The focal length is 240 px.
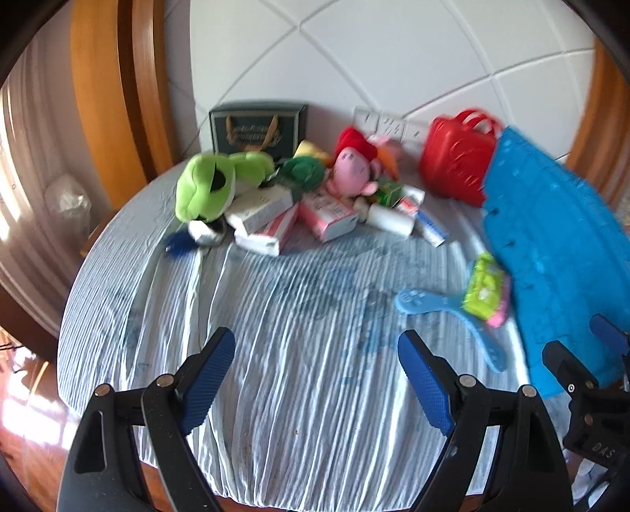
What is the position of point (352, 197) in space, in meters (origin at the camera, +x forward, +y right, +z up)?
(0.513, 0.085, 0.148)

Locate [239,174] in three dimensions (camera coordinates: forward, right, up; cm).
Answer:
(40.3, -13.5, 16.5)

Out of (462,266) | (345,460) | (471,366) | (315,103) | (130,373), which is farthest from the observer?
(315,103)

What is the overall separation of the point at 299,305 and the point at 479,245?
0.494 m

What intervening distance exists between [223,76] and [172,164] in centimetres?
36.6

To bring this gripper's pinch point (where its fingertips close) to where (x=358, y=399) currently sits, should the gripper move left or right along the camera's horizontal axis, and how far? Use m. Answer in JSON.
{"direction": "right", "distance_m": 0.063}

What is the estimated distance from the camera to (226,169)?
0.368 metres

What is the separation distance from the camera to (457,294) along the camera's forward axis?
17.08 inches

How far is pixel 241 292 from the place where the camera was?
15.98 inches

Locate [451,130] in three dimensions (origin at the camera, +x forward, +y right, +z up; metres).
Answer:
(0.489, 0.362, 0.355)

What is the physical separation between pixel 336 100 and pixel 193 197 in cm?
50.1

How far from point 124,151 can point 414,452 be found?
107.5cm

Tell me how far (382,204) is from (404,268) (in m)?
0.149

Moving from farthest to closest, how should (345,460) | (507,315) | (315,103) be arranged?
(315,103) > (507,315) > (345,460)

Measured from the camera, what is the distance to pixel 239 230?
43.1cm

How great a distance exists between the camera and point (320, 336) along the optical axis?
1.210 feet

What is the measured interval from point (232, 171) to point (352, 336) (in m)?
0.342

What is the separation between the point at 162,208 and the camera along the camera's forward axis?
54.5cm

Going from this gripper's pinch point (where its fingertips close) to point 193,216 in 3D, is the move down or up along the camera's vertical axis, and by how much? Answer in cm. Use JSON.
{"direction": "up", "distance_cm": 12.1}

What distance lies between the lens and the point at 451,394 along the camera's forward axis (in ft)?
0.211

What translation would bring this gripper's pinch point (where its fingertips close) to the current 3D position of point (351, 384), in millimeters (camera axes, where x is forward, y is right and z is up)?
(193, 54, -140)

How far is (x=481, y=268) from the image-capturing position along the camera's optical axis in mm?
431

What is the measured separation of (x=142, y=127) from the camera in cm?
59.0

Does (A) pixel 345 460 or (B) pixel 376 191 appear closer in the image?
(A) pixel 345 460

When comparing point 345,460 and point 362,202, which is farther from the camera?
point 362,202

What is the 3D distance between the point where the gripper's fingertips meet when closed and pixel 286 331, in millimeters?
253
